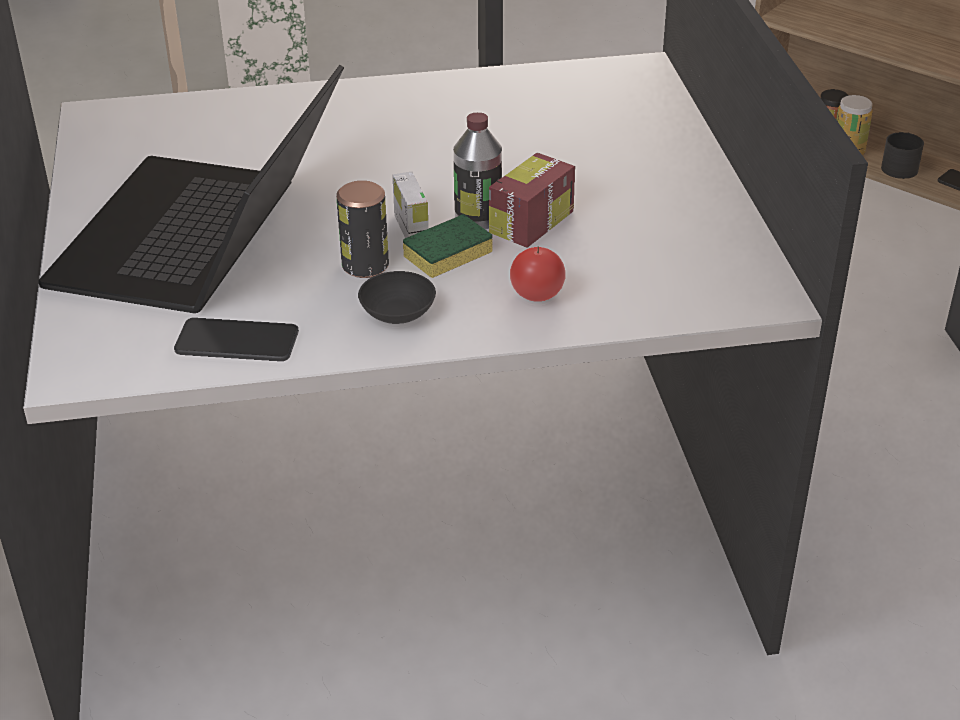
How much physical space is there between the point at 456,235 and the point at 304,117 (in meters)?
0.268

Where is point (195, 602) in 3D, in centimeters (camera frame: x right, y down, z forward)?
(-47.6, 40.6, 244.1)

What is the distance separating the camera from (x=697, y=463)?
2.635 m

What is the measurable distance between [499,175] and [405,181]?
0.135 m

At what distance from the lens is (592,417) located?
2806 millimetres

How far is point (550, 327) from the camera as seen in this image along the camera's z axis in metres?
1.930

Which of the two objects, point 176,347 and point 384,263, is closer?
point 176,347

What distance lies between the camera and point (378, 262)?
201.0 cm

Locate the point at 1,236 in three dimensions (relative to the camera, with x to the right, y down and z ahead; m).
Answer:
(-0.673, -0.174, 2.052)

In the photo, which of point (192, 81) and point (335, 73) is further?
point (192, 81)

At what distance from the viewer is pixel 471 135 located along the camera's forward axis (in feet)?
6.703

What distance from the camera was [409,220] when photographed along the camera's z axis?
2054 millimetres

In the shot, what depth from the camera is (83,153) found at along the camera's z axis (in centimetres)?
229.5

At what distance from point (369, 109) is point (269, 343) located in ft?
2.121

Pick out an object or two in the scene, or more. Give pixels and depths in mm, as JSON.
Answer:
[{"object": "phone", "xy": [236, 339], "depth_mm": 1901}, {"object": "laptop", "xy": [180, 225], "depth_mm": 2107}]

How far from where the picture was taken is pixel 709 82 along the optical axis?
7.604 feet

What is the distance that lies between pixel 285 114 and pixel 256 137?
0.276 ft

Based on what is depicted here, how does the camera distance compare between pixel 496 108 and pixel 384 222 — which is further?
pixel 496 108
